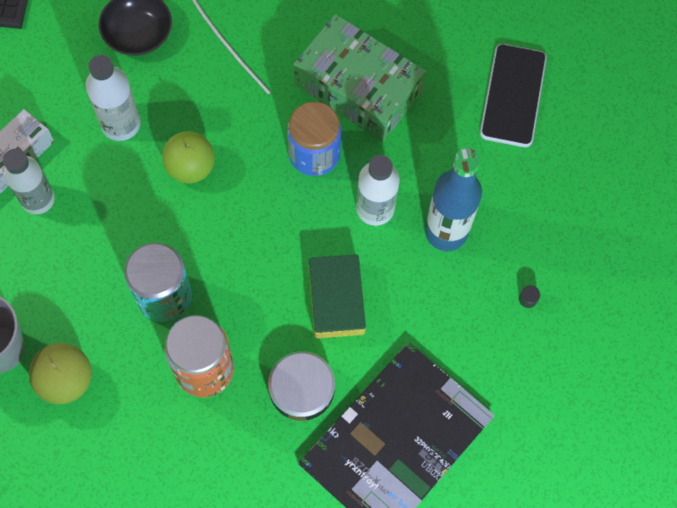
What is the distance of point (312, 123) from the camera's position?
152.8cm

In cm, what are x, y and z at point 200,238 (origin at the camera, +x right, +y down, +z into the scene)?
(-18.8, -2.1, 157.1)

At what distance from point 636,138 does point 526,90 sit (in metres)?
0.169

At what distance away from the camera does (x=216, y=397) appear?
1496 mm

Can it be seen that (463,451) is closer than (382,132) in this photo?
Yes

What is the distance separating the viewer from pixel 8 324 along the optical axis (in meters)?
1.507

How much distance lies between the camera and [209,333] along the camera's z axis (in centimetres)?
139.4

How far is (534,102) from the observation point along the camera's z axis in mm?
1643

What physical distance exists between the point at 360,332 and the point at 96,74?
1.552 feet

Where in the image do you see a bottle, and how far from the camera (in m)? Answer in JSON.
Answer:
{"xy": [454, 202], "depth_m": 1.429}

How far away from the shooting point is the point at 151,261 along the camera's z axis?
1.442 metres

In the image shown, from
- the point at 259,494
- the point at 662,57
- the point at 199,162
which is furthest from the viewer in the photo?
the point at 662,57

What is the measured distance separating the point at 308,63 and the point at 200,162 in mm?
206

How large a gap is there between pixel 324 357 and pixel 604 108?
0.542 metres

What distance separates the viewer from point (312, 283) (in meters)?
1.518

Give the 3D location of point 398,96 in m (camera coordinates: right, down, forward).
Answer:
(0.081, -0.214, 1.581)

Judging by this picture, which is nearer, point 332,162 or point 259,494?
point 259,494

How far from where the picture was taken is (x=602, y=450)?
1.482 meters
